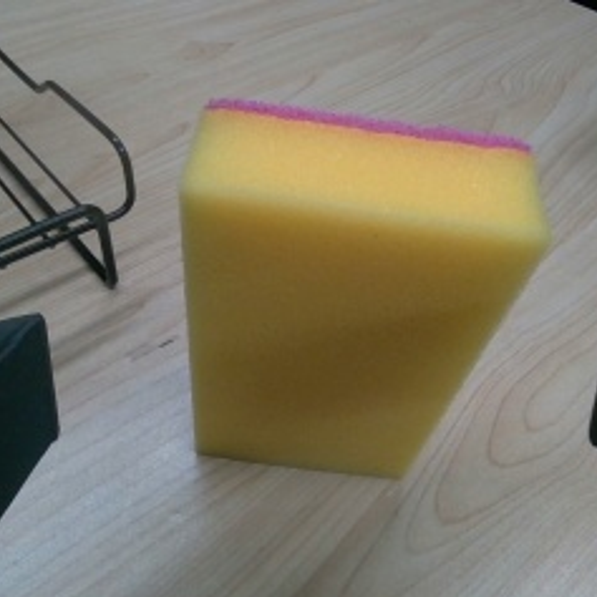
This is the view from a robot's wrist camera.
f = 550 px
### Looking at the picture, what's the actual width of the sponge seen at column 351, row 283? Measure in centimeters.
~6.7 cm

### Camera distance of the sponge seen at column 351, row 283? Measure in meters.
~0.111 m

